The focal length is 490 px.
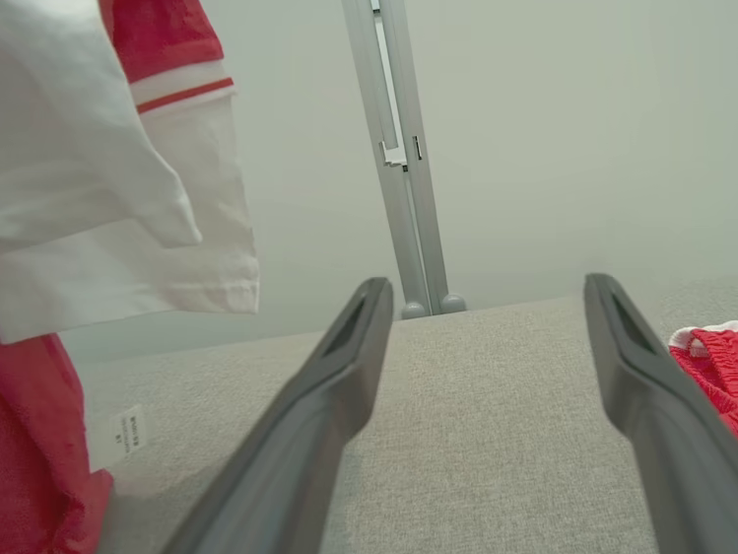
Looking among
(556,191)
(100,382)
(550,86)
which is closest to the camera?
(100,382)

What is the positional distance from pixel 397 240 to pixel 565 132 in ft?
0.995

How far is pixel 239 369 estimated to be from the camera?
18.49 inches

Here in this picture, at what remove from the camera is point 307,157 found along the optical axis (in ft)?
2.389

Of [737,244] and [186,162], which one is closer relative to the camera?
[186,162]

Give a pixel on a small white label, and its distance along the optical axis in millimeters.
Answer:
(126, 432), 408 millimeters

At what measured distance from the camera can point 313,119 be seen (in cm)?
70.6

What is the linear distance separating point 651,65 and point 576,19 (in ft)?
0.419

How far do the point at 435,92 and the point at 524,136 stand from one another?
5.72 inches

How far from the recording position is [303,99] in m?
0.697

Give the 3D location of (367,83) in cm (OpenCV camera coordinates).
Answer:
(-0.3, -27.0, 67.6)

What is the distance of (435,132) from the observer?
695 mm

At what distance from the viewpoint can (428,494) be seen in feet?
0.915

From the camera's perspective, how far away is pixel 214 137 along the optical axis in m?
0.230

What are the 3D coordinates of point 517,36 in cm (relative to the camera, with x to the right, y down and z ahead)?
(20.0, -33.1, 62.3)

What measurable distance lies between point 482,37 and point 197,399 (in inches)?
21.83

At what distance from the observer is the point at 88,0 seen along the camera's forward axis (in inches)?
6.59

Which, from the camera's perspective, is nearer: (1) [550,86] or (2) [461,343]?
(2) [461,343]
